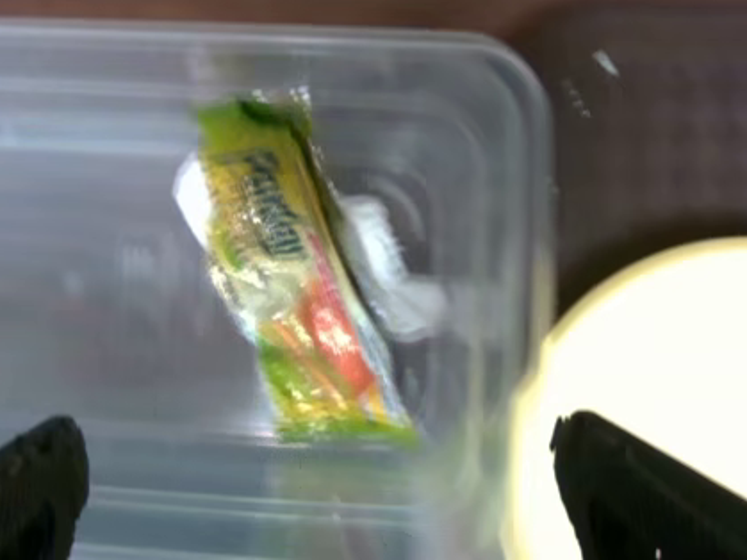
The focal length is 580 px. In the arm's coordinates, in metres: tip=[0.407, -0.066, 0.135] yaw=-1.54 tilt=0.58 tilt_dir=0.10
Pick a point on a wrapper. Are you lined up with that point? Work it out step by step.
Wrapper: at (284, 282)
Where the gripper would land: (328, 372)
Gap right in the image ≈ -0.015 m
Gap up in the image ≈ 0.030 m
Image right, in the arm's axes = (cos(yaw), sin(yaw)) = (cos(-1.54), sin(-1.54)) = (0.031, -1.000)
Image up, in the arm's axes = (-sin(yaw), cos(yaw)) = (1.000, 0.031)
Move = gap right × image right + gap up × image up = -0.015 × (0.031, -1.000) + 0.030 × (1.000, 0.031) = (0.030, 0.016) m
Goal = tip + move = (0.407, -0.066) + (0.030, 0.016) = (0.437, -0.050) m
Distance to move = √(0.030² + 0.016²) = 0.034 m
Lined up (within 0.02 m)? 0.034 ≥ 0.02, so no
